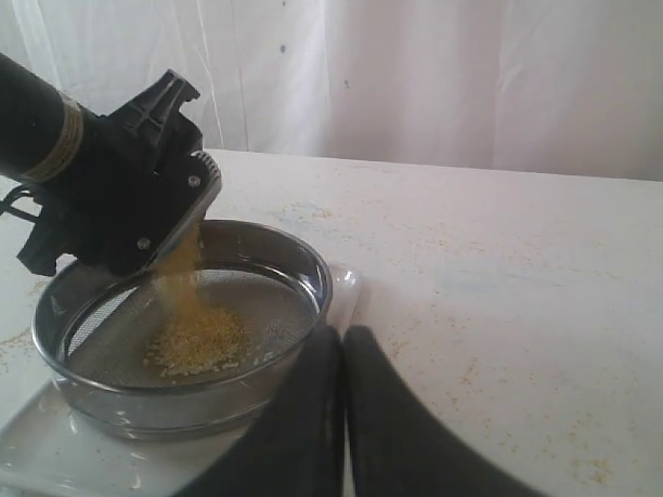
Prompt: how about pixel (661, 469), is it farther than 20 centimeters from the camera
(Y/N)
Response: Y.

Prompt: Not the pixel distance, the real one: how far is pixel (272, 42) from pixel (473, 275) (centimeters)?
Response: 49.3

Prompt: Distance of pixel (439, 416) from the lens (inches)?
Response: 13.9

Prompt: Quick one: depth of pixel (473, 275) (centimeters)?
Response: 49.3

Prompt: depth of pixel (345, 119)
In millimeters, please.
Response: 804

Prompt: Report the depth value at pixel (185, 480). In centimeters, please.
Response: 31.6

